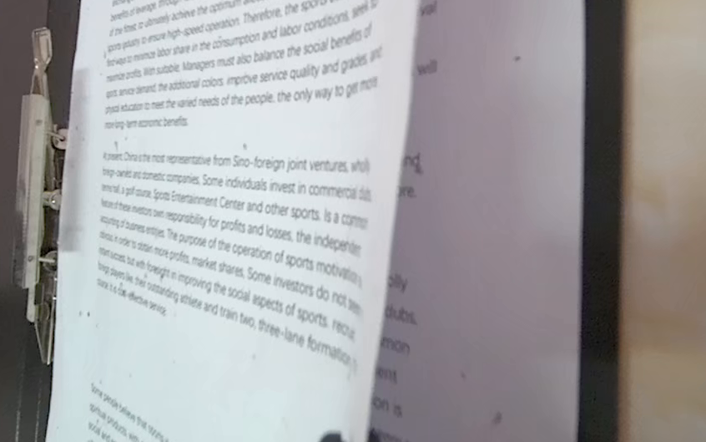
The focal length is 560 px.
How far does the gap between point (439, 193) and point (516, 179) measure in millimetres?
17

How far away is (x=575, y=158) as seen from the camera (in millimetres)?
103

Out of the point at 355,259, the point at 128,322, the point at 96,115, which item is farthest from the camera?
the point at 96,115

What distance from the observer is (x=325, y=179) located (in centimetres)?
14.0

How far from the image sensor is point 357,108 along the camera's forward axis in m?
0.133

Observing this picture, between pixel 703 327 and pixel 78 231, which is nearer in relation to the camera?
pixel 703 327

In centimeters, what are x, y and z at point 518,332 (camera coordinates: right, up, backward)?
(3.1, -1.9, -11.1)

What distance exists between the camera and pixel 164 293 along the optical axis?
18.6 cm

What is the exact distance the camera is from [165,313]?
0.186m

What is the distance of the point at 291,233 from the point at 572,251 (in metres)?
0.071

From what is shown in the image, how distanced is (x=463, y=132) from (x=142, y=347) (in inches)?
5.30

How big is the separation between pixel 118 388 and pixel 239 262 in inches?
3.20

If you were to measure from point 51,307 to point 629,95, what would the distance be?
0.237 m

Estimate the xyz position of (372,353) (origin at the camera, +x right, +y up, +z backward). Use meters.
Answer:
(0.004, -0.027, -0.133)

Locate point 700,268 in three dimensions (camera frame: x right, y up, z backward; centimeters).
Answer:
(5.5, -0.7, -9.2)

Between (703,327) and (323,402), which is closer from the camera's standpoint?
(703,327)

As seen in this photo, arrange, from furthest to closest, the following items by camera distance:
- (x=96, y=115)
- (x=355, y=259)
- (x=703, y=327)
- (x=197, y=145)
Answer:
(x=96, y=115)
(x=197, y=145)
(x=355, y=259)
(x=703, y=327)

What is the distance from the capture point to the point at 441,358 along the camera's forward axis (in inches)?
4.81

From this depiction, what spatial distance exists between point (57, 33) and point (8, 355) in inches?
5.75

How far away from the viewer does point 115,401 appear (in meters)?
0.207

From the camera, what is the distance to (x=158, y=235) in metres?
0.190

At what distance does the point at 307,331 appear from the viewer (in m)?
0.145

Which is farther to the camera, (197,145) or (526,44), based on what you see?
(197,145)
